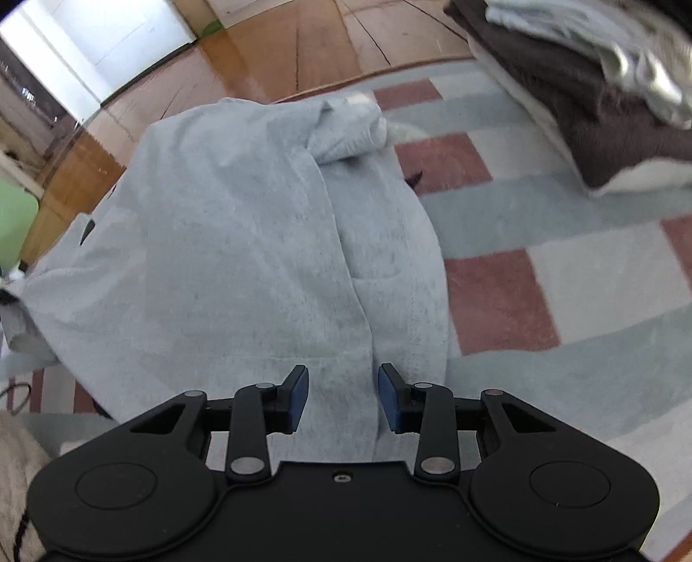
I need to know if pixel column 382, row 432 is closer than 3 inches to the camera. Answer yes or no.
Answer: No
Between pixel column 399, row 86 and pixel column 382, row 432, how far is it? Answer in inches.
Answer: 14.8 inches
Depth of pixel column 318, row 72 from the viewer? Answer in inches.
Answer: 17.4 inches
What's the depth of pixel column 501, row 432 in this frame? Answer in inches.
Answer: 2.6 inches
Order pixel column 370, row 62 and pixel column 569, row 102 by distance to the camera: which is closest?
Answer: Pixel column 569, row 102
